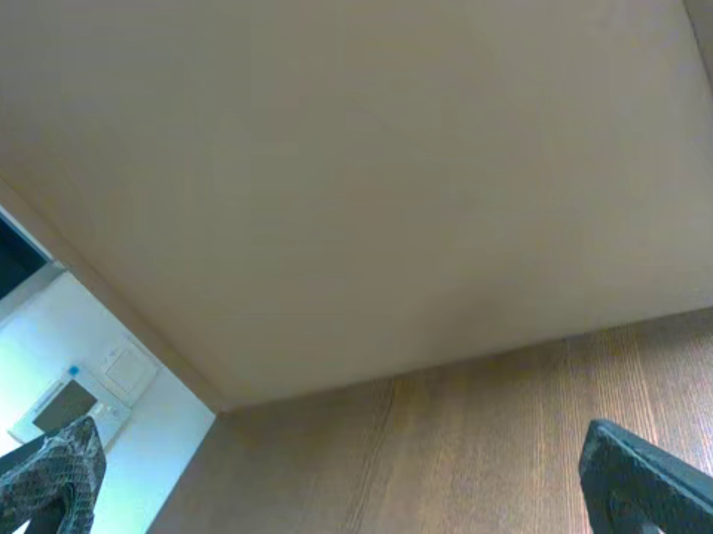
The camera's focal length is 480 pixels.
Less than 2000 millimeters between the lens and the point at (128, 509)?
yep
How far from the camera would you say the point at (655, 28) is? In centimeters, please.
36.5 centimeters
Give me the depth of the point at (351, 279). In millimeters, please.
608 millimeters
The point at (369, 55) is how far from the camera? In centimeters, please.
44.2 centimeters
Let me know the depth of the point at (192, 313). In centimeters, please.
76.0 centimeters
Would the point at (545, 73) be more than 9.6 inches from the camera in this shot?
yep
